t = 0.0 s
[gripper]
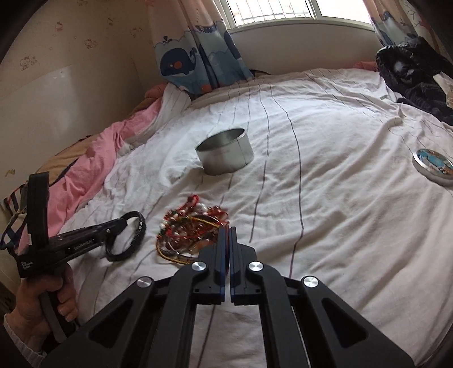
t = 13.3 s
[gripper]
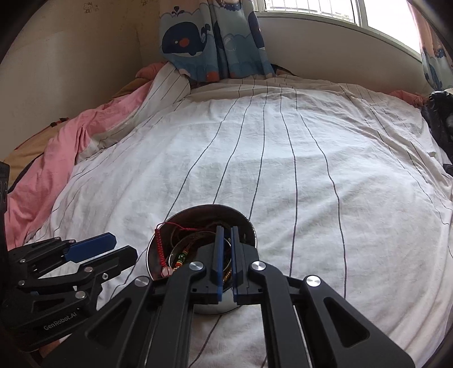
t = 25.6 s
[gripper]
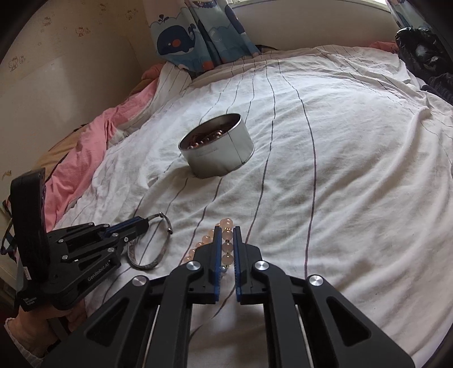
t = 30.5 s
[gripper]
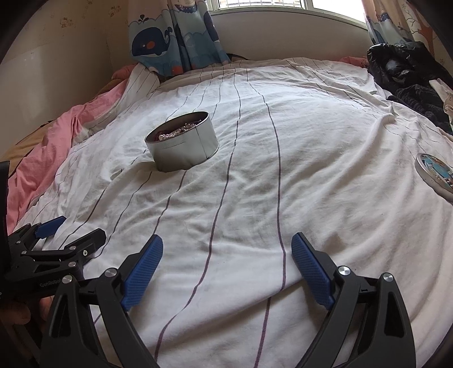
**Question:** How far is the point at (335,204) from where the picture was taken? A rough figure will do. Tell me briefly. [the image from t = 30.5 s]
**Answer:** Somewhere near 12 centimeters.

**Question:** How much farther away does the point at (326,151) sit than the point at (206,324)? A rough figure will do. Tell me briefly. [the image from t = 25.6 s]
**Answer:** The point at (326,151) is farther by 7 centimeters.

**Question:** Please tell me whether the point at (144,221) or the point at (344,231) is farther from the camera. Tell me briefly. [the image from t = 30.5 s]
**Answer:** The point at (144,221) is further.

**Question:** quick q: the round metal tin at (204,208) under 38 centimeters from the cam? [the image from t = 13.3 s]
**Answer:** yes

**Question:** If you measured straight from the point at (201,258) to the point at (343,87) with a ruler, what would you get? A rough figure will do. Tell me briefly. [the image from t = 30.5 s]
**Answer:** Roughly 64 centimeters in a straight line.

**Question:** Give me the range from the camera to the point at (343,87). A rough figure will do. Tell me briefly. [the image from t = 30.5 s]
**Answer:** It's roughly 42 centimeters from the lens.

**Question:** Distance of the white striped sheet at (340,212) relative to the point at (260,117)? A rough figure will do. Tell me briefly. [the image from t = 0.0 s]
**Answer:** 42 centimeters or so.

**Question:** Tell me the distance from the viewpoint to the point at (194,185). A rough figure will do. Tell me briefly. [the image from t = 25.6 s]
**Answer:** Looks like 22 centimeters.

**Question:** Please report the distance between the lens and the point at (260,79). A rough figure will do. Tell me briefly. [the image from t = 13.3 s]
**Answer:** Roughly 69 centimeters from the viewpoint.

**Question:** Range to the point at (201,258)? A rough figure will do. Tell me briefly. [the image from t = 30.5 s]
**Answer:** Approximately 12 centimeters.

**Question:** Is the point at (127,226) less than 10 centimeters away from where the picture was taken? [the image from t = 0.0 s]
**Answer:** no

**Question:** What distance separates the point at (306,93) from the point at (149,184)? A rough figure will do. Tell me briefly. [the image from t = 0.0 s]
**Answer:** I get 68 centimeters.

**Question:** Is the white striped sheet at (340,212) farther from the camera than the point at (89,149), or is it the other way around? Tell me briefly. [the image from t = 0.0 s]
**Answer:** The point at (89,149) sits farther back.

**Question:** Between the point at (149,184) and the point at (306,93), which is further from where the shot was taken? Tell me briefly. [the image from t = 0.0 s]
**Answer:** The point at (306,93), it's more distant.

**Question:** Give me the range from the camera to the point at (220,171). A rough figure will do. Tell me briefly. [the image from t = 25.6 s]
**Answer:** Roughly 22 centimeters.

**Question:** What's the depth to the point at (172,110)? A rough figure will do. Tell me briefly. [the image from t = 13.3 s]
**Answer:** Depth: 59 centimeters.

